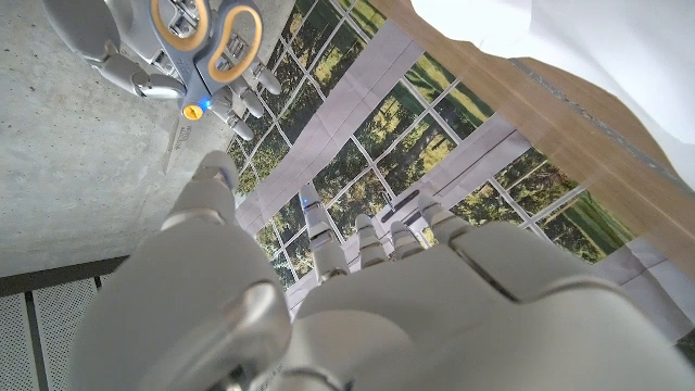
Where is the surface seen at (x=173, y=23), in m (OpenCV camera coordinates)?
(-0.169, -0.164, 0.242)

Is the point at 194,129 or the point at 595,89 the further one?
the point at 194,129

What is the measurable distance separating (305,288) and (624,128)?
73.0 centimetres

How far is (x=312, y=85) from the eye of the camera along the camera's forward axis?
0.825 m

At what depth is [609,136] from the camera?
0.278 m

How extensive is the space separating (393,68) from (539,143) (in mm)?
394

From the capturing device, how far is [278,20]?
0.865 m

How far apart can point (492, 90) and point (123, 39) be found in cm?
55.9

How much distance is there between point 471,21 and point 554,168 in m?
0.402

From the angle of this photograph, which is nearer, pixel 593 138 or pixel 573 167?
pixel 593 138

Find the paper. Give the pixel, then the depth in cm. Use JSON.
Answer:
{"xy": [608, 54], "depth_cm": 16.0}

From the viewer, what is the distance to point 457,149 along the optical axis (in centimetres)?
59.0

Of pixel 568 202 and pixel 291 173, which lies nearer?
pixel 568 202

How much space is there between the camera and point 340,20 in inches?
29.98

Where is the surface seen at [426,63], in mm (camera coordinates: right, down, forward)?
(220, -332, 632)

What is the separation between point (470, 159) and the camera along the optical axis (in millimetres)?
574

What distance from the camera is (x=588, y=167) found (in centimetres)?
39.2

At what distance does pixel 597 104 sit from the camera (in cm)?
25.3

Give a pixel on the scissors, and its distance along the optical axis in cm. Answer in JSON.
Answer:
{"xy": [209, 39], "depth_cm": 19.8}
